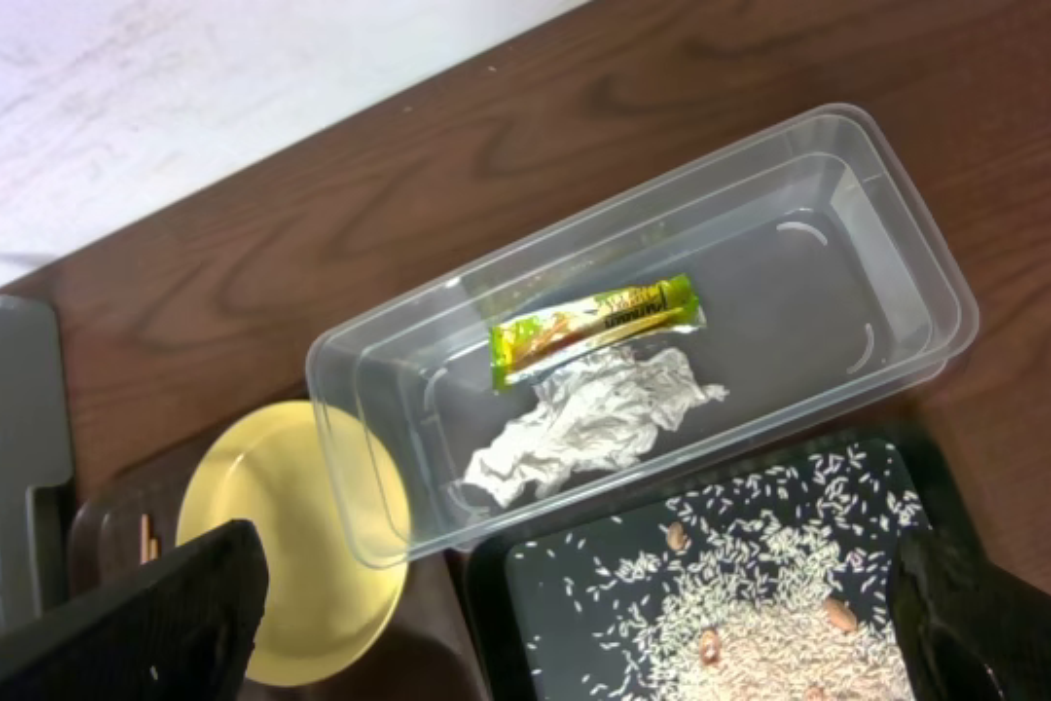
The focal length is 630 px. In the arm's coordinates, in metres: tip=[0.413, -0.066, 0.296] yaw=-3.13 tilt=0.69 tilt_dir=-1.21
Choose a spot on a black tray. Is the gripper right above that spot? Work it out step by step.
Black tray: at (896, 444)
Going straight down, the gripper lands at: (706, 509)
Error right in the image: about 0.106 m
Error up in the image: about 0.037 m
Image right, in the arm's axes = (cos(yaw), sin(yaw)) = (cos(-3.13), sin(-3.13)) = (-1.000, -0.012)
Image up, in the arm's axes = (-sin(yaw), cos(yaw)) = (0.012, -1.000)
Move = error right * image right + error up * image up = 0.106 * (-1.000, -0.012) + 0.037 * (0.012, -1.000) = (-0.106, -0.038) m
Goal = tip + move = (0.413, -0.066) + (-0.106, -0.038) = (0.307, -0.104) m
Length of the move = sqrt((-0.106)^2 + (-0.038)^2) = 0.113 m
Lined up (within 0.02 m)? 0.113 >= 0.02, so no
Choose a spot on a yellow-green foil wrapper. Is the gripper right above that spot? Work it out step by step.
Yellow-green foil wrapper: at (545, 337)
Going straight down, the gripper lands at: (706, 509)
Error right in the image: about -0.094 m
Error up in the image: about 0.105 m
Image right, in the arm's axes = (cos(yaw), sin(yaw)) = (cos(-3.13), sin(-3.13)) = (-1.000, -0.012)
Image up, in the arm's axes = (-sin(yaw), cos(yaw)) = (0.012, -1.000)
Move = error right * image right + error up * image up = -0.094 * (-1.000, -0.012) + 0.105 * (0.012, -1.000) = (0.095, -0.104) m
Goal = tip + move = (0.413, -0.066) + (0.095, -0.104) = (0.508, -0.170) m
Length of the move = sqrt(0.095^2 + (-0.104)^2) = 0.141 m
Lined up (within 0.02 m)? 0.141 >= 0.02, so no
